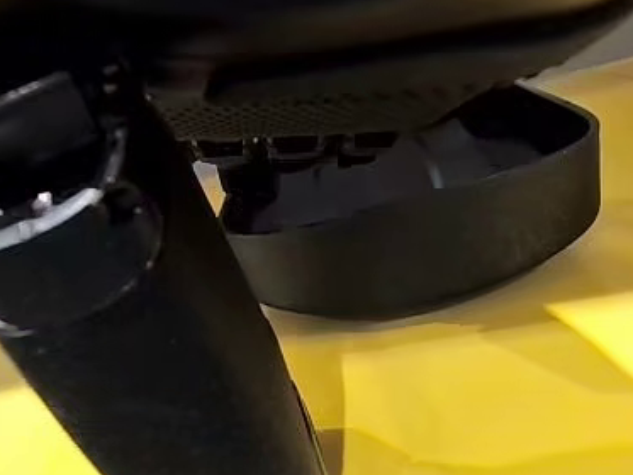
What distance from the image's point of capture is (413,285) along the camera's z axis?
0.164 metres

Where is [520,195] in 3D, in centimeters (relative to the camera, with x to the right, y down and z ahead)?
(5.8, -1.2, 16.1)

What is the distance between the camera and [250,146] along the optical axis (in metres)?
0.109

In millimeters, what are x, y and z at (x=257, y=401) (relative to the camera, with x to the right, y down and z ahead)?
(-7, 20, 60)

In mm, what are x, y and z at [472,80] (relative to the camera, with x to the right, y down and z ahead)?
(18, -18, 64)

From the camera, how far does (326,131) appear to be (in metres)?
0.079

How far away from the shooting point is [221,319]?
0.182 feet

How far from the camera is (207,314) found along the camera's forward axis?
5.3 centimetres

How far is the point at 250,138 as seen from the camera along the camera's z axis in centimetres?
7.9

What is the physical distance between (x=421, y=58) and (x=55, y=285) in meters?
0.044

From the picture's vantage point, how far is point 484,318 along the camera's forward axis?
0.165m

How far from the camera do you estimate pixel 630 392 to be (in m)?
0.128

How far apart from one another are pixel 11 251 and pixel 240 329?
2.6cm

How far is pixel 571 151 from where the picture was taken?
0.166m

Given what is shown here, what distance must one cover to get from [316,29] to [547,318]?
5.29 inches

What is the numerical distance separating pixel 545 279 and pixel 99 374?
0.165 meters

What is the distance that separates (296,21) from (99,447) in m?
0.049
